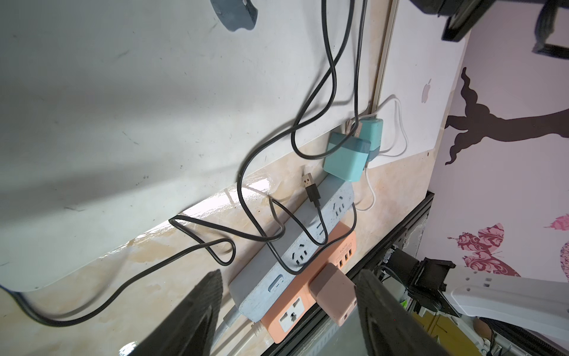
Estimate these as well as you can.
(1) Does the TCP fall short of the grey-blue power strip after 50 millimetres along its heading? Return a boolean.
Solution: True
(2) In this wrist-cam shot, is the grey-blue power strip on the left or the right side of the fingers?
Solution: Left.
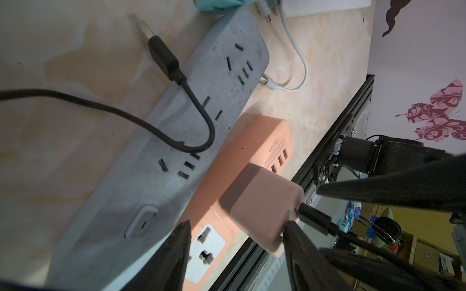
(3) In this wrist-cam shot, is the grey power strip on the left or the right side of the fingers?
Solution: Left.
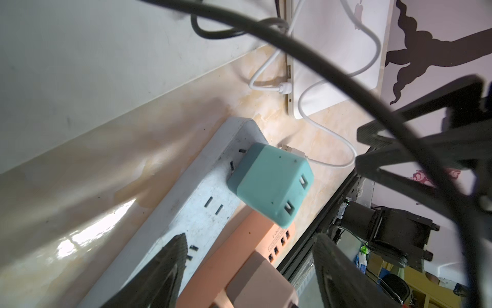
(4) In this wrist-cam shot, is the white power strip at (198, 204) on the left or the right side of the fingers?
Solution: Left.
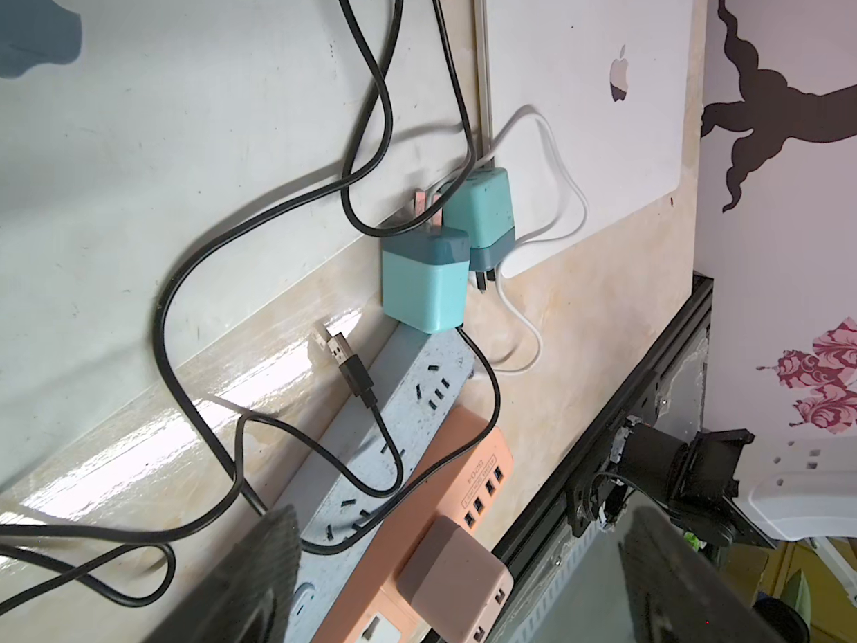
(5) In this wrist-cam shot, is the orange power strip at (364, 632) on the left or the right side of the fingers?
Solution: Left.
